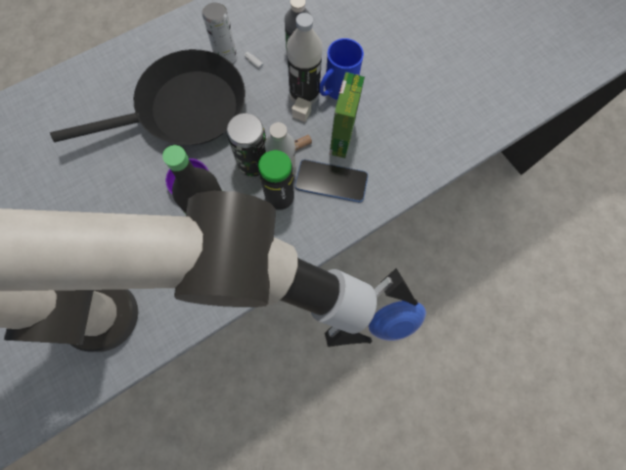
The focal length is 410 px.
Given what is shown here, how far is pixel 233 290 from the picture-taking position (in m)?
0.40

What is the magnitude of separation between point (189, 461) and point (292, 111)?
1302mm

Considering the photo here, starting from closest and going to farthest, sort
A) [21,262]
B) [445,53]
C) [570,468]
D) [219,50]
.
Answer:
[21,262] → [219,50] → [445,53] → [570,468]

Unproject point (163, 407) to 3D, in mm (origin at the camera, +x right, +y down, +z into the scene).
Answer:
(-560, 648, 1520)

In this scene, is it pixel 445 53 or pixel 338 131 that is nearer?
pixel 338 131

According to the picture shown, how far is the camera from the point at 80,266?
1.218 ft

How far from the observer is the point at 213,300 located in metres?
0.43

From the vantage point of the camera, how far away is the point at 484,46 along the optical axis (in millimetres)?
984

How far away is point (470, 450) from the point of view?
4.927 ft

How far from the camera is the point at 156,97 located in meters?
0.92

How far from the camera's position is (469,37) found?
3.249 feet

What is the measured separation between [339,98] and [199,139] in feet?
1.10

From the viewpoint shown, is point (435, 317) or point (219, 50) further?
point (435, 317)

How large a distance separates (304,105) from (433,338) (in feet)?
3.69

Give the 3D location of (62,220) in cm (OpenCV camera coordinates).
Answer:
(-23.3, -1.3, 37.6)

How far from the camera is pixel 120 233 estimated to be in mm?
386

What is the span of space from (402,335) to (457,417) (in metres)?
1.15
